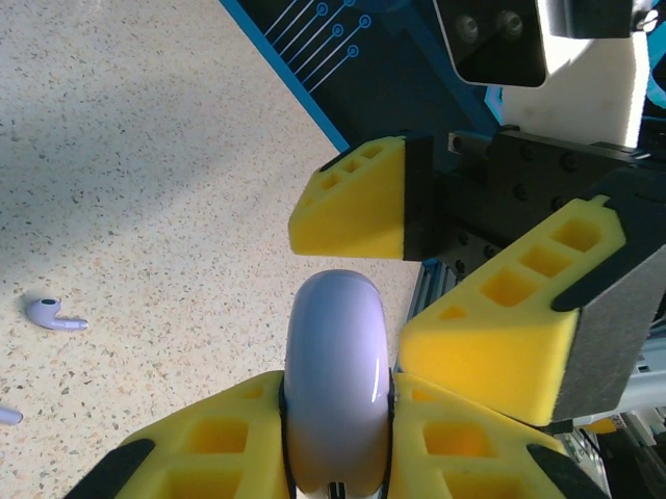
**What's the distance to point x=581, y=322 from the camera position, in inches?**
roughly 3.3 inches

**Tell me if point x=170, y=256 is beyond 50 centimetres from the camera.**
no

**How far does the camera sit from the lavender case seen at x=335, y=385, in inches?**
roughly 2.7 inches

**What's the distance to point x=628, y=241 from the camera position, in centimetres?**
roughly 9.1 centimetres

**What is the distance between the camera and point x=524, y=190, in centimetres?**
roughly 14.9 centimetres

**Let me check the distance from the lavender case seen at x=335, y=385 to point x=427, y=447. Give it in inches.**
roughly 0.7 inches

